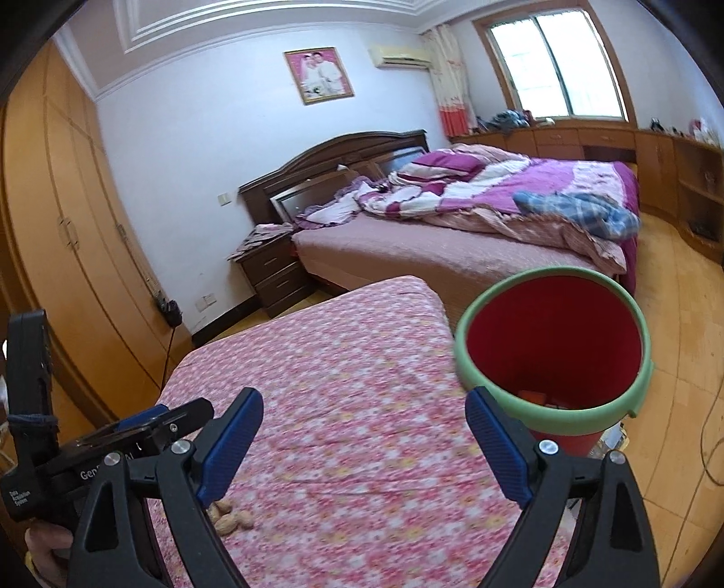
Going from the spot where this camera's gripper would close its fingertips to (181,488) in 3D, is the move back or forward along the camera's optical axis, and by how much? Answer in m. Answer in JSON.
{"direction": "back", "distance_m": 0.079}

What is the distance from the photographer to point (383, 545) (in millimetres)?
158

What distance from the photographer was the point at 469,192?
1221 millimetres

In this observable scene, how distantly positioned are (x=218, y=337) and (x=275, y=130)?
1.81 metres

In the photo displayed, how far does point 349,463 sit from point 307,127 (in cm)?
259.6

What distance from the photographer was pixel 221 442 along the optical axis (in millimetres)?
74

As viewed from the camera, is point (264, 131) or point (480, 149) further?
point (264, 131)

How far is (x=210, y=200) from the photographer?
1.81 meters

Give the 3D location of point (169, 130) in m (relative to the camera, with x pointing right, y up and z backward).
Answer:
(-1.534, 1.457, -1.418)

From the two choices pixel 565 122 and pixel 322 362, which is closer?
pixel 322 362

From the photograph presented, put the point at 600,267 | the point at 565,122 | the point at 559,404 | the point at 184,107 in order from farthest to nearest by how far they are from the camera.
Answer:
the point at 565,122 > the point at 184,107 > the point at 600,267 > the point at 559,404

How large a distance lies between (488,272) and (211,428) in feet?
2.45

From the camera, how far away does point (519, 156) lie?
1.55 meters

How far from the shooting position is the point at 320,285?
6.584 feet

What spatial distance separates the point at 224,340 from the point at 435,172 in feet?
5.17

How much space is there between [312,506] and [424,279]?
82.0 cm

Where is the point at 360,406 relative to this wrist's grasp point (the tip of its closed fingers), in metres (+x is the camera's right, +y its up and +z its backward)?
(-0.004, -0.065, -0.167)

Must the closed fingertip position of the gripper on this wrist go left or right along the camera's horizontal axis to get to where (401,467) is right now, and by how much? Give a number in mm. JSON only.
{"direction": "right", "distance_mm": 32}

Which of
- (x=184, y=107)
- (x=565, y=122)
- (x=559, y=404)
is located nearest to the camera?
(x=559, y=404)

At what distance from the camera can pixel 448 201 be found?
3.276ft

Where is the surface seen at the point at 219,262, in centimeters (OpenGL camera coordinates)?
(-114.8, 41.5, -198.9)

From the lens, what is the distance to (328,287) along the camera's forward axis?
1871 millimetres

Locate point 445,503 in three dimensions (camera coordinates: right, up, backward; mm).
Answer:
(64, -147, -173)

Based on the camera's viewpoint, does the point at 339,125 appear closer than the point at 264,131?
No

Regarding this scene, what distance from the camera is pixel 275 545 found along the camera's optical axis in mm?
175

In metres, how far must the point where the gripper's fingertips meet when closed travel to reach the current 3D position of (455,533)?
0.14

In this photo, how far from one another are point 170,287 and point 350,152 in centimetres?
196.5
